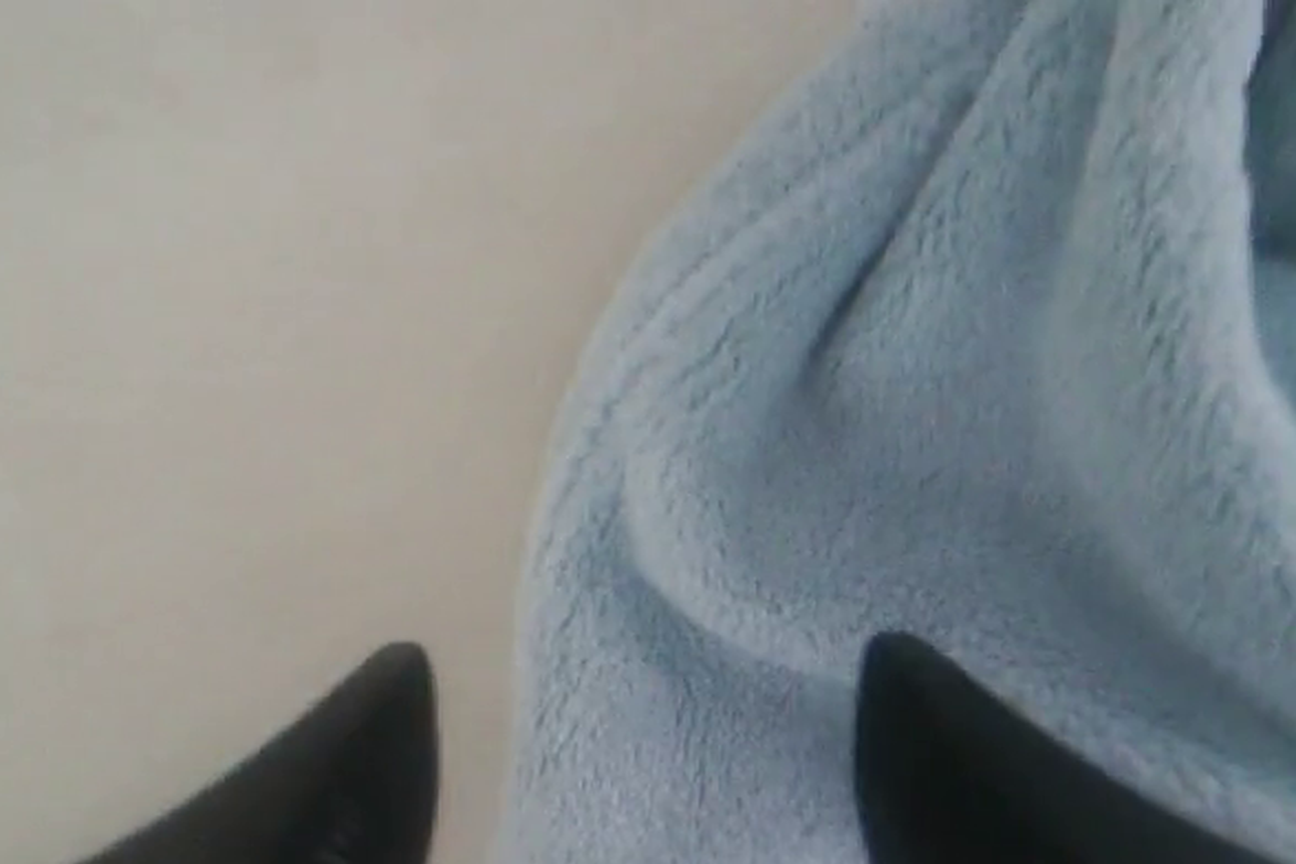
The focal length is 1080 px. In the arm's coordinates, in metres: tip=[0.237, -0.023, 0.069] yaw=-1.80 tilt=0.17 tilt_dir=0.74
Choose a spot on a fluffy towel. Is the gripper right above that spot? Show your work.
Fluffy towel: pixel (979, 369)
Where the gripper would land: (703, 585)
Offset right in the image: about 0.040 m
Offset up in the image: about 0.036 m
Image right, in the arm's axes = (cos(yaw), sin(yaw)) = (cos(-1.80), sin(-1.80)) = (-0.227, -0.974)
Image up, in the arm's axes = (-sin(yaw), cos(yaw)) = (0.974, -0.227)
Move = offset right * image right + offset up * image up = 0.040 * (-0.227, -0.974) + 0.036 * (0.974, -0.227) = (0.026, -0.047) m
Goal = tip + move = (0.237, -0.023) + (0.026, -0.047) = (0.263, -0.070) m
Length of the move = sqrt(0.026^2 + (-0.047)^2) = 0.054 m
Lined up (within 0.02 m)? 0.054 >= 0.02, so no
